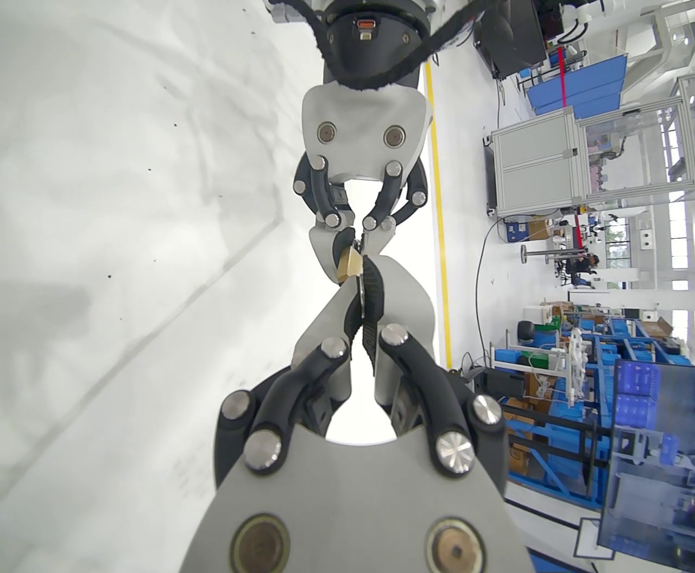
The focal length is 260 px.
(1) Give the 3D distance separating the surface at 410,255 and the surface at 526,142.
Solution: I get 302.1cm.
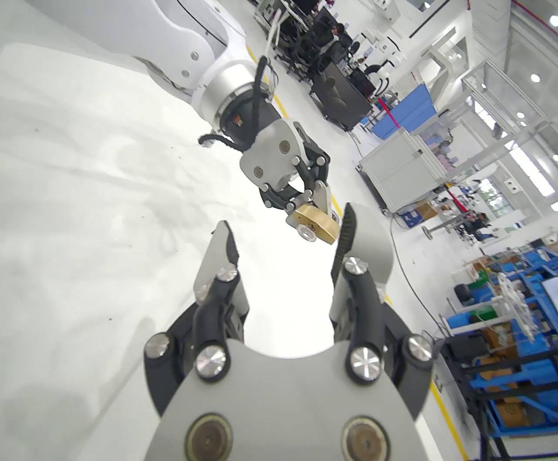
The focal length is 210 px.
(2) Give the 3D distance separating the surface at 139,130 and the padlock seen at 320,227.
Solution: I get 36.3cm.
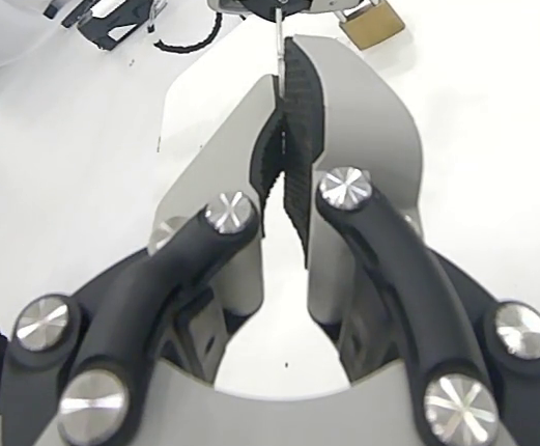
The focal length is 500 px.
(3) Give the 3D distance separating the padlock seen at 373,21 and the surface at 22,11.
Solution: I get 28.5cm.
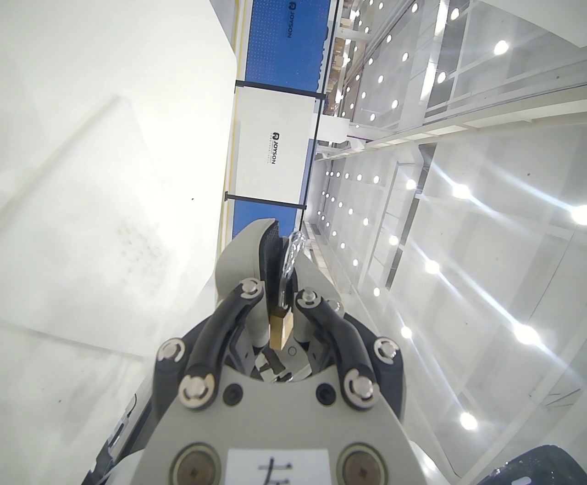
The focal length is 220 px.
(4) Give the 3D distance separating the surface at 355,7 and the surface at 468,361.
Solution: I get 1556.1cm.
